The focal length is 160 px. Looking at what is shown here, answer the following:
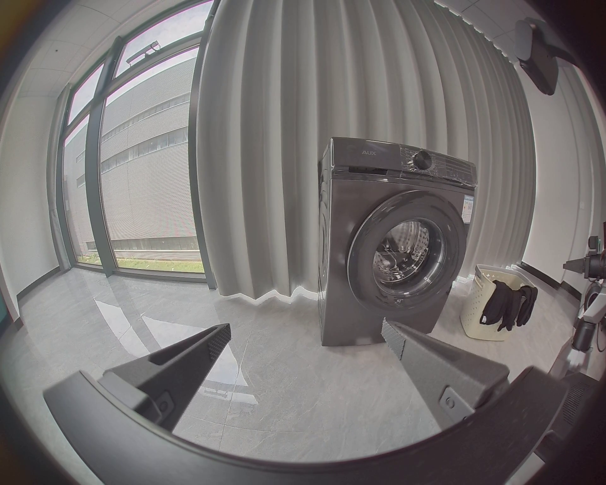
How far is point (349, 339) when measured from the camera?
651 mm

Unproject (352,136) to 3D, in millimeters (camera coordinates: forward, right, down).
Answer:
(771, 269, -572)

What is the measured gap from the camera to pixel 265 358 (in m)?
0.628

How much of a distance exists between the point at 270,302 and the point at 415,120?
144.4cm

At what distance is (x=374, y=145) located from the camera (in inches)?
16.28

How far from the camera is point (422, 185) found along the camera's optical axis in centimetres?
43.6

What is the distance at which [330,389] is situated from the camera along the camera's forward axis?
488 millimetres

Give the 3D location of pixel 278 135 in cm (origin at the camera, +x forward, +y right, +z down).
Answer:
(73.0, -12.2, -53.6)

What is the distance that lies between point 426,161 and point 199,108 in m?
1.079

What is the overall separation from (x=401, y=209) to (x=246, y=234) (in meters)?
0.741

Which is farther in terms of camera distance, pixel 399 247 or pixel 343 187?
pixel 399 247

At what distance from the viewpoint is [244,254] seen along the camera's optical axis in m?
0.922

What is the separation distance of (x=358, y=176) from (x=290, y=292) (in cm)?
82.1

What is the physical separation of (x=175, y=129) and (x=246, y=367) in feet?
5.162

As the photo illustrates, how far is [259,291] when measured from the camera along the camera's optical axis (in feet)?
3.339

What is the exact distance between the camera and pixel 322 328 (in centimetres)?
63.7

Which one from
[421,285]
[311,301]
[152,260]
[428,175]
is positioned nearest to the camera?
[428,175]

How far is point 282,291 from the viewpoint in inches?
41.49

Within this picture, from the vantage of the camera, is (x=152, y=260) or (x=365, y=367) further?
(x=152, y=260)

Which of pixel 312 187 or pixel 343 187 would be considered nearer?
pixel 343 187

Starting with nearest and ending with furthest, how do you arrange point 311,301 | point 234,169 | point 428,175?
point 428,175 → point 234,169 → point 311,301

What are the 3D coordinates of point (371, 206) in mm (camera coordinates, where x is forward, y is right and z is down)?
(471, 211, -108)

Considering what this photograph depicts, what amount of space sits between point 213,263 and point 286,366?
2.350ft
